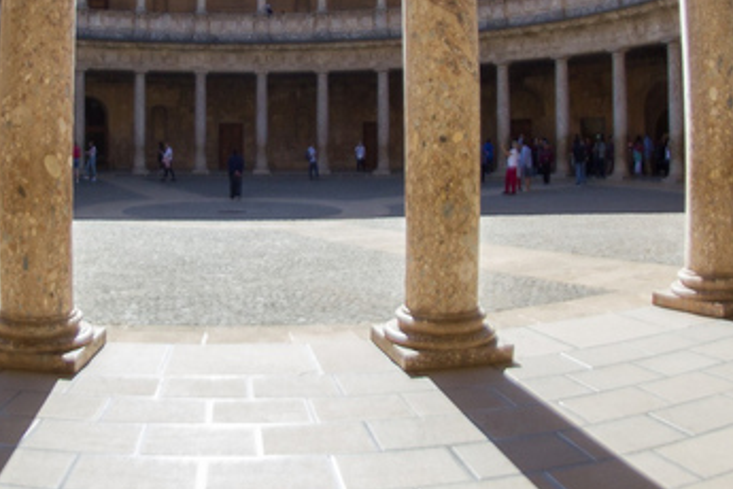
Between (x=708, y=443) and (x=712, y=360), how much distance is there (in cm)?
141

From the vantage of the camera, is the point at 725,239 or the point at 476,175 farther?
the point at 725,239

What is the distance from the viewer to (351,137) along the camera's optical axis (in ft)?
97.9

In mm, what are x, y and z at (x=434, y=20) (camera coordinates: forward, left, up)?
(4353, -395, 1434)

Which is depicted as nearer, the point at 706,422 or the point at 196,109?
the point at 706,422

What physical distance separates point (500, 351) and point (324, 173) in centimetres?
2293

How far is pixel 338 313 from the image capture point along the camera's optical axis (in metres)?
5.68

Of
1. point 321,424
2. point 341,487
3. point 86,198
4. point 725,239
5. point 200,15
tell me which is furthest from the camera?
point 200,15

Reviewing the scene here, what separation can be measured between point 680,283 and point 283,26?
872 inches

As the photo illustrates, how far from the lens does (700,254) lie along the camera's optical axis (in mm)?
6135

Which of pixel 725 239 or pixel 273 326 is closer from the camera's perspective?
pixel 273 326

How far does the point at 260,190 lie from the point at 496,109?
11743mm

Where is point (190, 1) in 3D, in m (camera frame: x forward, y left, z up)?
(27.69, 7.68, 10.59)

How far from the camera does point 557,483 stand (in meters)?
3.06

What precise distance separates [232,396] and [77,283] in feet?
11.0

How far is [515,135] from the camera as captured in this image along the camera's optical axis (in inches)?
1141

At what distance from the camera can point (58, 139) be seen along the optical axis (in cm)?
394

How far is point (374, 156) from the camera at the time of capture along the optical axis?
2950cm

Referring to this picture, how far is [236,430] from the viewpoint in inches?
131

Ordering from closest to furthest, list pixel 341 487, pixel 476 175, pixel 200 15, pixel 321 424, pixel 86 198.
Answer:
pixel 341 487 → pixel 321 424 → pixel 476 175 → pixel 86 198 → pixel 200 15

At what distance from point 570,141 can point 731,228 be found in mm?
19690

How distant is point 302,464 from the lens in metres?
3.05

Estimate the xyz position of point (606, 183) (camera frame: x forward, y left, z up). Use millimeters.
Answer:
(22261, -6815, 1997)
